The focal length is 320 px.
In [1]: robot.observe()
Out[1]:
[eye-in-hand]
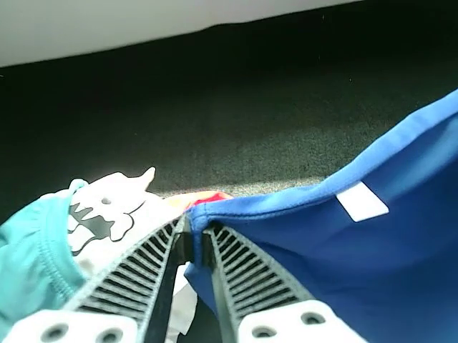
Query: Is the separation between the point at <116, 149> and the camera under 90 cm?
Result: Yes.
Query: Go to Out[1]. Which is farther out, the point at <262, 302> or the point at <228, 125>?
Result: The point at <228, 125>.
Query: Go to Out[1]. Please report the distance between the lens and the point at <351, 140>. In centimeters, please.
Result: Roughly 34.4 cm.
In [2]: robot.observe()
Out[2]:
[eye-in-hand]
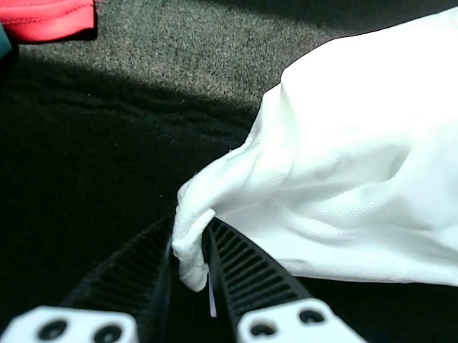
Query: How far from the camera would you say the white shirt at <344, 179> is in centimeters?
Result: Roughly 14.5 cm.
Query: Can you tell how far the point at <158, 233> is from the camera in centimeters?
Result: Roughly 11.6 cm.
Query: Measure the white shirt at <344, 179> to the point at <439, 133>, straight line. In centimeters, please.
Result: Roughly 4.8 cm.
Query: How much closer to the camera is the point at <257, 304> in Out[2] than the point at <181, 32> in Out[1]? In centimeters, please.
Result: 38.1 cm.
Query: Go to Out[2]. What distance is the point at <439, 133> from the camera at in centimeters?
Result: Roughly 14.6 cm.
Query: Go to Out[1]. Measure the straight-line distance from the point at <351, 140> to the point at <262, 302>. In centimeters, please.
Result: Roughly 29.6 cm.
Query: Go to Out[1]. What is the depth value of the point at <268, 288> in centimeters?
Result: Roughly 8.8 cm.
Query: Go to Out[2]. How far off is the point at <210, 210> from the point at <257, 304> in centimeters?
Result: Roughly 5.0 cm.
